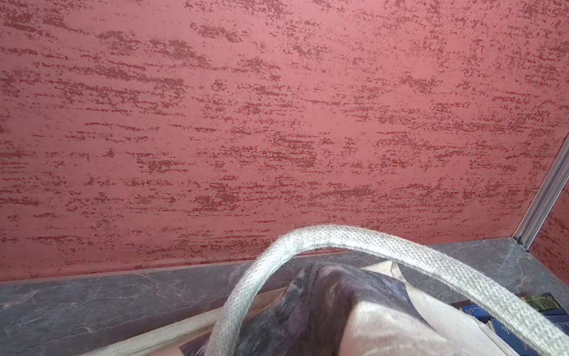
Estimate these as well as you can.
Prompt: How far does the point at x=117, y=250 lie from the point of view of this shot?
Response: 53.6 cm.

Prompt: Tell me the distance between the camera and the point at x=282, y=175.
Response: 51.6 cm.

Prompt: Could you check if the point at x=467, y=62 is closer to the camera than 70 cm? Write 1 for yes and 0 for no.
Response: 1

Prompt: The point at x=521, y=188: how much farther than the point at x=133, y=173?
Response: 16.3 cm.

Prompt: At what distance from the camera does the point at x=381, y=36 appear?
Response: 43.4 cm.

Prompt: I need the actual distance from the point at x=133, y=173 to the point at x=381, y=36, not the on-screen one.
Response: 40.4 cm.

